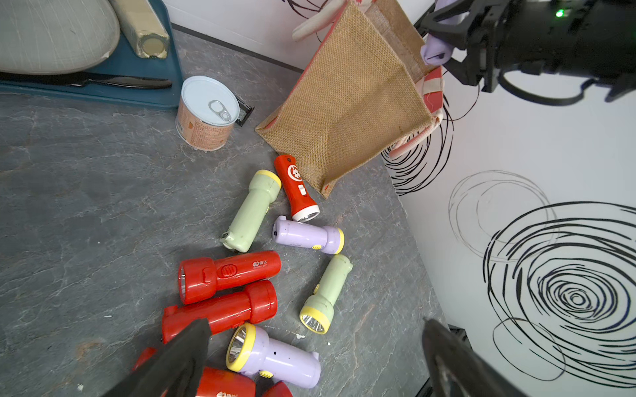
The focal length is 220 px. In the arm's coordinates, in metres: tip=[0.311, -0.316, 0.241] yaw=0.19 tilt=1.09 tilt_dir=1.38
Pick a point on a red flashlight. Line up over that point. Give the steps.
Red flashlight: at (250, 305)
Spot straight below the gripper: (199, 329)
Offset right in the picture ~ 0.044 m
Offset up in the picture ~ 0.023 m
Picture right, in the arm's axes = (cos(yaw), sin(yaw)) = (cos(0.19), sin(0.19)) = (0.982, 0.189)
Picture up, in the arm's axes = (-sin(yaw), cos(yaw)) = (-0.189, 0.982)
Move = offset right * picture right + offset up * picture up = 0.044 * (0.982, 0.189) + 0.023 * (-0.189, 0.982) = (0.039, 0.031) m
Goal = tip + move = (0.311, -0.316) + (0.039, 0.031) = (0.350, -0.285) m
Length of the move = sqrt(0.039**2 + 0.031**2) = 0.050 m
Lined up before the move (within 0.02 m)? 0.050 >= 0.02, so no
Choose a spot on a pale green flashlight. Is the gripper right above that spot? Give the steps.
Pale green flashlight: at (316, 313)
Spot straight below the gripper: (199, 329)
Offset right in the picture ~ 0.140 m
Offset up in the picture ~ 0.018 m
Picture right, in the arm's axes = (cos(yaw), sin(yaw)) = (cos(0.19), sin(0.19)) = (0.982, 0.189)
Picture up, in the arm's axes = (-sin(yaw), cos(yaw)) = (-0.189, 0.982)
Move = offset right * picture right + offset up * picture up = 0.140 * (0.982, 0.189) + 0.018 * (-0.189, 0.982) = (0.134, 0.044) m
Goal = tip + move = (0.311, -0.316) + (0.134, 0.044) = (0.445, -0.272) m
Length of the move = sqrt(0.134**2 + 0.044**2) = 0.141 m
Lined up (within 0.02 m)? 0.141 >= 0.02, so no
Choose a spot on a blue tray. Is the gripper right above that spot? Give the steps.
Blue tray: at (124, 64)
Spot straight below the gripper: (199, 329)
Offset right in the picture ~ -0.169 m
Offset up in the picture ~ 0.305 m
Picture right, in the arm's axes = (cos(yaw), sin(yaw)) = (cos(0.19), sin(0.19)) = (0.982, 0.189)
Picture up, in the arm's axes = (-sin(yaw), cos(yaw)) = (-0.189, 0.982)
Move = offset right * picture right + offset up * picture up = -0.169 * (0.982, 0.189) + 0.305 * (-0.189, 0.982) = (-0.224, 0.268) m
Goal = tip + move = (0.311, -0.316) + (-0.224, 0.268) = (0.087, -0.048) m
Length of the move = sqrt((-0.224)**2 + 0.268**2) = 0.349 m
Lined up (within 0.02 m)? 0.349 >= 0.02, so no
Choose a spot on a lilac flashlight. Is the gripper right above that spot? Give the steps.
Lilac flashlight: at (292, 233)
Spot straight below the gripper: (199, 329)
Offset right in the picture ~ 0.097 m
Offset up in the picture ~ 0.120 m
Picture right, in the arm's axes = (cos(yaw), sin(yaw)) = (cos(0.19), sin(0.19)) = (0.982, 0.189)
Picture up, in the arm's axes = (-sin(yaw), cos(yaw)) = (-0.189, 0.982)
Move = offset right * picture right + offset up * picture up = 0.097 * (0.982, 0.189) + 0.120 * (-0.189, 0.982) = (0.073, 0.136) m
Goal = tip + move = (0.311, -0.316) + (0.073, 0.136) = (0.384, -0.180) m
Length of the move = sqrt(0.073**2 + 0.136**2) = 0.154 m
Lined up (within 0.02 m)? 0.154 >= 0.02, so no
